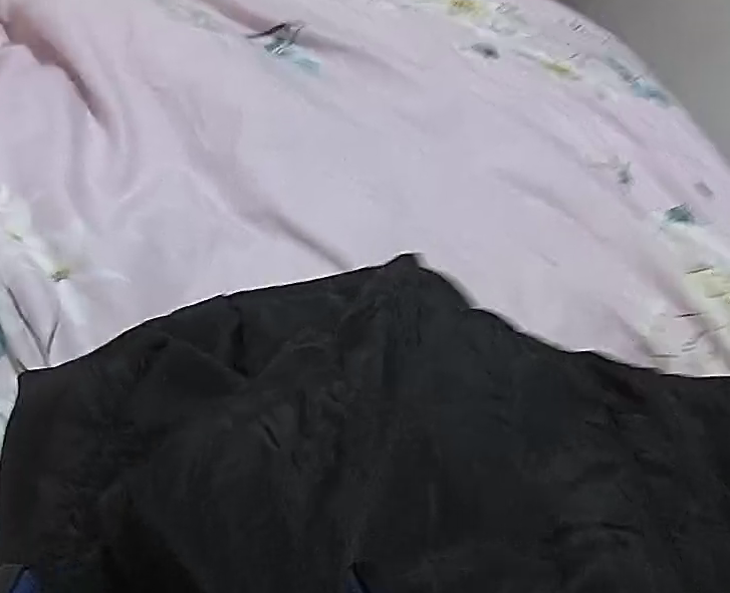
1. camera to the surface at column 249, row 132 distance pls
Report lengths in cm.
Roughly 38.9 centimetres.
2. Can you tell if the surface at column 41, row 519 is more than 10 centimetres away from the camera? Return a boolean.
True
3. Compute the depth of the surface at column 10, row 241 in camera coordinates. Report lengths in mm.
Maybe 271 millimetres.
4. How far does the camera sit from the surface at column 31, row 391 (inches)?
It's about 7.0 inches away.
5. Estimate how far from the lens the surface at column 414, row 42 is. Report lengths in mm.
It's about 616 millimetres away.
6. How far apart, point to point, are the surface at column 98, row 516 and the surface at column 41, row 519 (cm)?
Somewhere around 2.1 centimetres.
